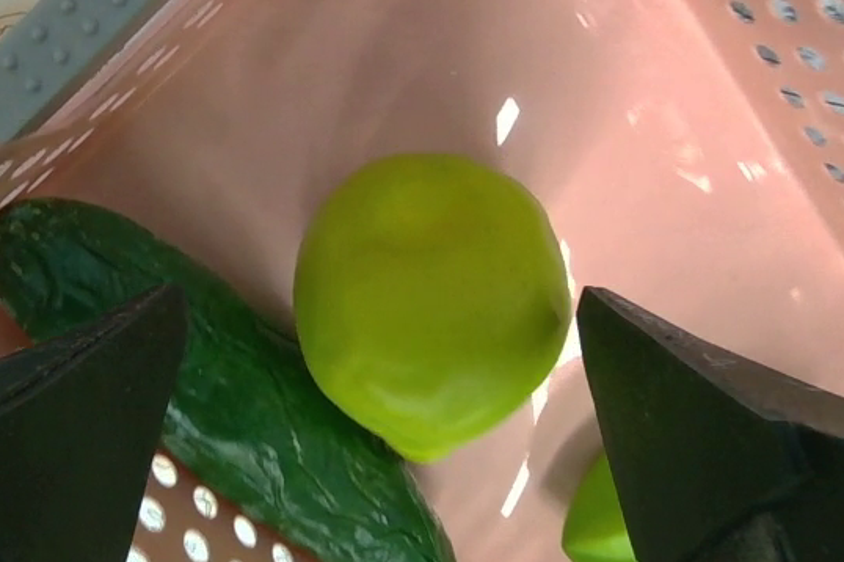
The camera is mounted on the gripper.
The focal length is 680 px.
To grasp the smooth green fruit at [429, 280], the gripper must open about 6.8 centimetres.
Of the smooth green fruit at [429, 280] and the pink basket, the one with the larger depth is the pink basket.
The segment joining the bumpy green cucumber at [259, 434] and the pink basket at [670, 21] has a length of 16.5 centimetres.
